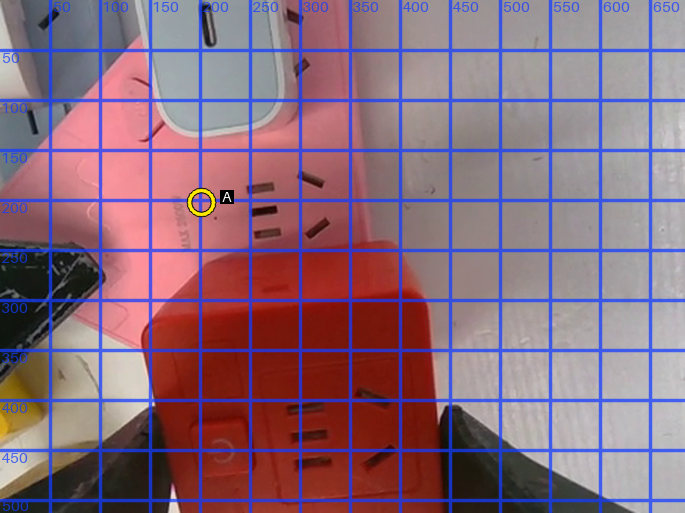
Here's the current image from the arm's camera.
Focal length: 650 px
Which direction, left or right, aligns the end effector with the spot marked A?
left
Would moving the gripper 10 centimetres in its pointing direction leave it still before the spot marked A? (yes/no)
no
